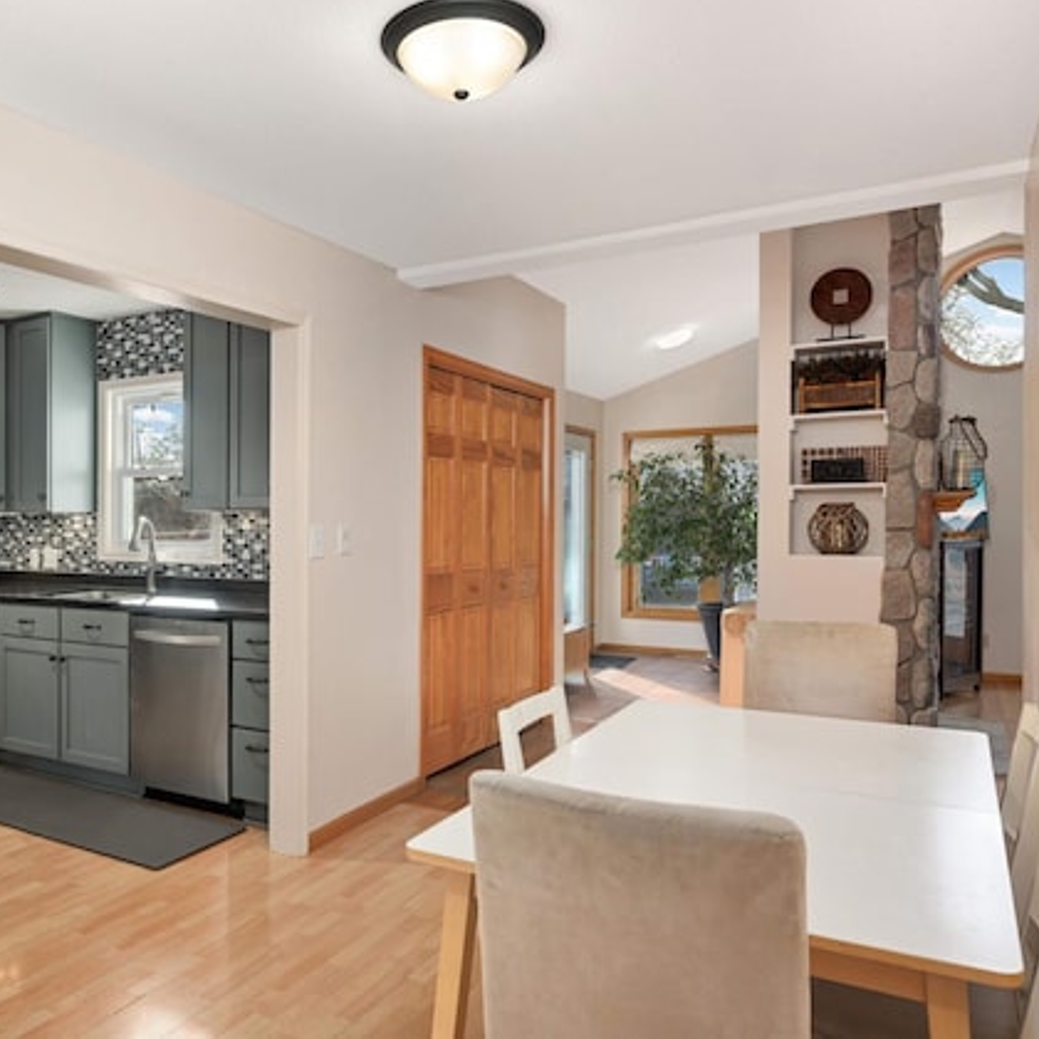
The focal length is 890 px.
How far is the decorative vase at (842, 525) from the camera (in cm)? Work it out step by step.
Opposite edges: (806, 530), (870, 530)
Real span ≈ 33.7 cm
Span in pixels = 870 − 806 = 64 px
Distance from the camera = focal length × real span ÷ span in pixels = 890 × 33.7 ÷ 64 = 468.6 cm
